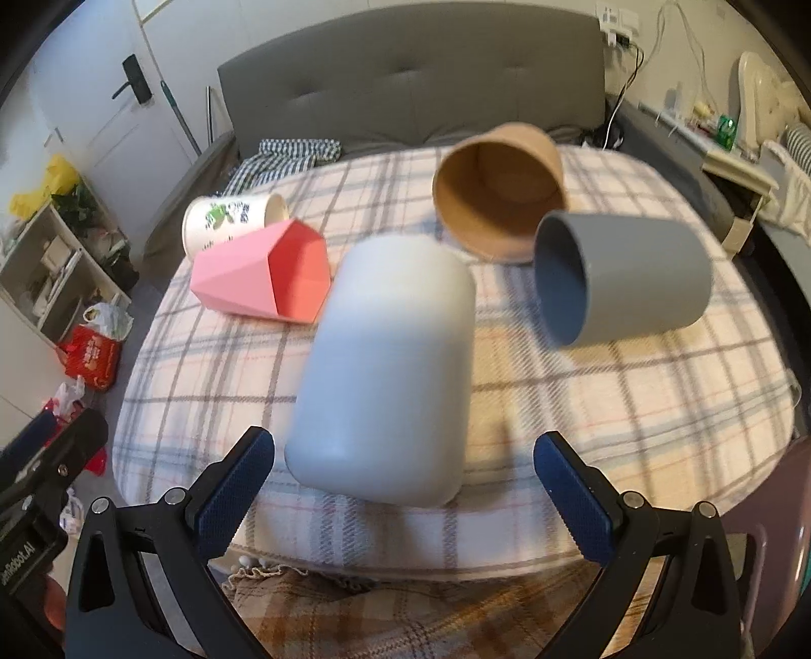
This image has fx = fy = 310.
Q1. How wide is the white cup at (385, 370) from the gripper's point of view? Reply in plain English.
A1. I'd put it at 63 mm.

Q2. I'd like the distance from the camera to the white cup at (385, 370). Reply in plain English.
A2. Depth: 101 mm.

